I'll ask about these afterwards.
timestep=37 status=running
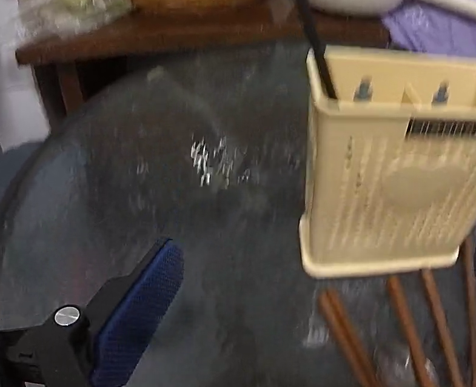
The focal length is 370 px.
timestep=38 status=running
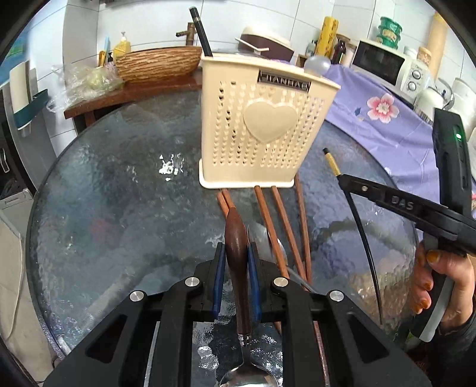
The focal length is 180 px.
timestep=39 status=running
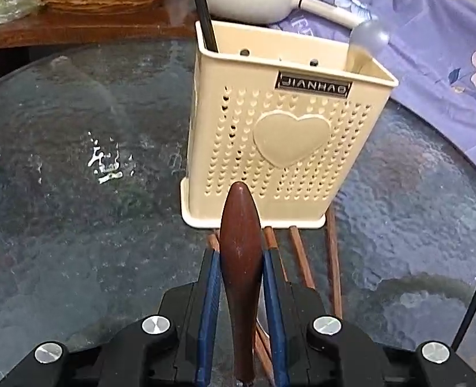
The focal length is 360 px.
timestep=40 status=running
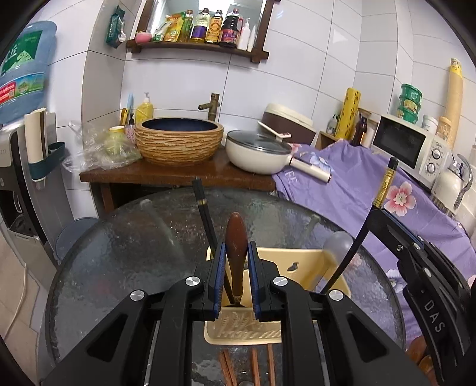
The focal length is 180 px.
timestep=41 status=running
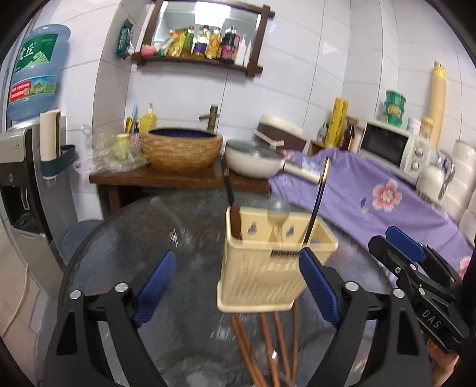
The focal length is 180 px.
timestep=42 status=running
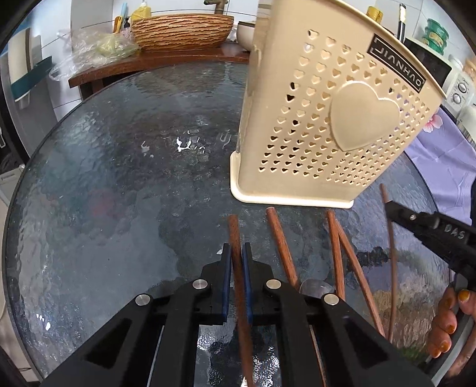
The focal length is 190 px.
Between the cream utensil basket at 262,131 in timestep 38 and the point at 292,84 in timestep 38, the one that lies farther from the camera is the cream utensil basket at 262,131 in timestep 38.
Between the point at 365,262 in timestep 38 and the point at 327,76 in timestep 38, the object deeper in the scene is the point at 327,76 in timestep 38.
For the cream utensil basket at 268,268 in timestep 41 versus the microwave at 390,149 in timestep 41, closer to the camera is the cream utensil basket.
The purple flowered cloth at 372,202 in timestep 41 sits 69.6cm from the camera.
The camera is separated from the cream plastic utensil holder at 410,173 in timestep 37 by 20.0cm.
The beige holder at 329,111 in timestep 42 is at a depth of 8.6cm.
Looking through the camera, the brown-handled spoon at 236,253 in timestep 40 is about 11.5cm away.
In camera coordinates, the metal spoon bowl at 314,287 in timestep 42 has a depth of 11.5cm.
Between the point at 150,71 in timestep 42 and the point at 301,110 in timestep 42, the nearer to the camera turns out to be the point at 301,110 in timestep 42.
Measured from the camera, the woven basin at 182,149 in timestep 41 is 65.5cm away.
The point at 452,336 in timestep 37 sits 23.2cm from the camera.
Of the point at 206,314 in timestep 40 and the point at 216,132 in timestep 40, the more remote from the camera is the point at 216,132 in timestep 40.
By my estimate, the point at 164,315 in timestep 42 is 6.3cm from the camera.
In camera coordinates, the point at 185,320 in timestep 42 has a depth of 5.5cm.
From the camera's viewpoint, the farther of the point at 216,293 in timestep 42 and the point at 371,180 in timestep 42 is the point at 371,180 in timestep 42.
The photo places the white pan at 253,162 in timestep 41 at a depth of 74.2cm.
